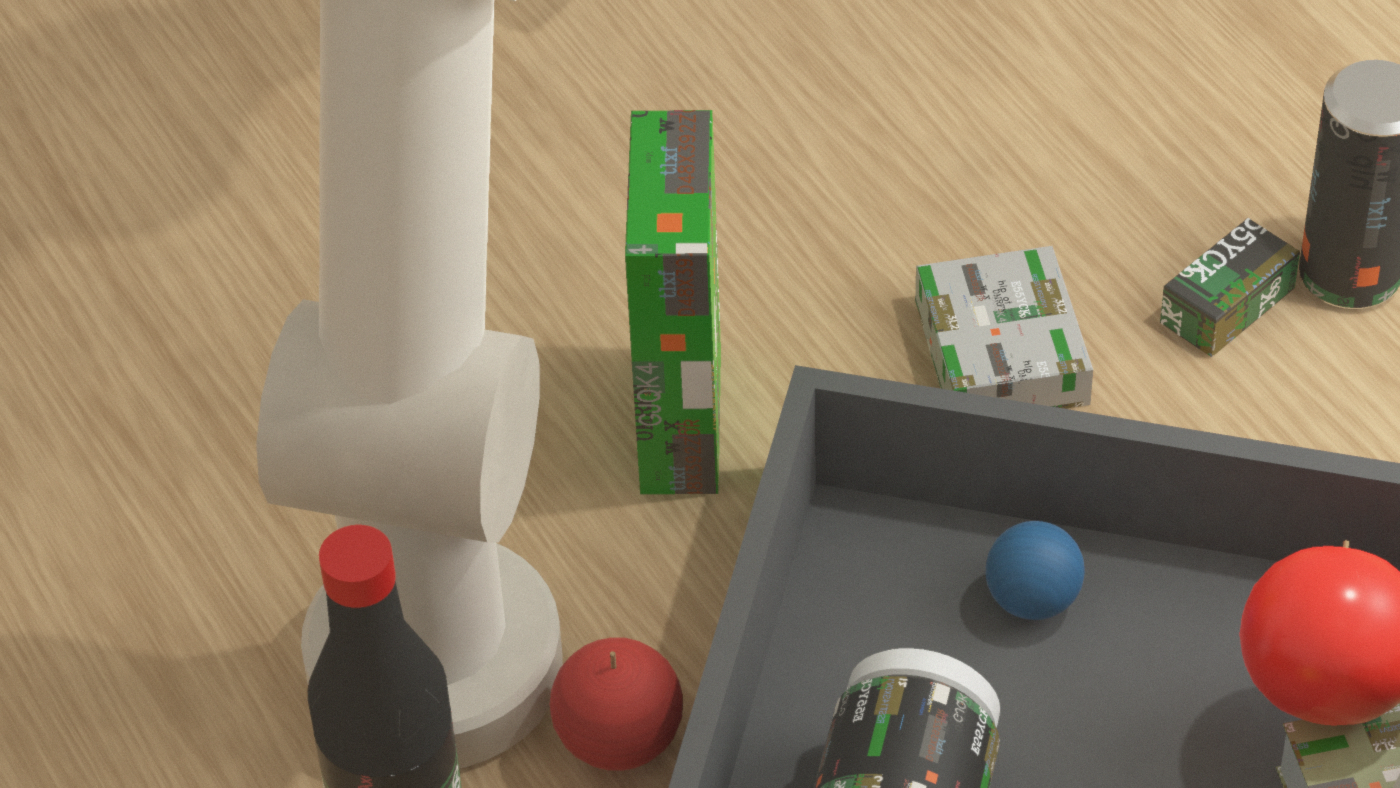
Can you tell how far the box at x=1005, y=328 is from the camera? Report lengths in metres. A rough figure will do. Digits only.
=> 1.8
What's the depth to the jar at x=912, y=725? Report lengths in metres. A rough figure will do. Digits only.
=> 1.6
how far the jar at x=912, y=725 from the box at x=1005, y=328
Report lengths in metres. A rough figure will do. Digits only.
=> 0.3
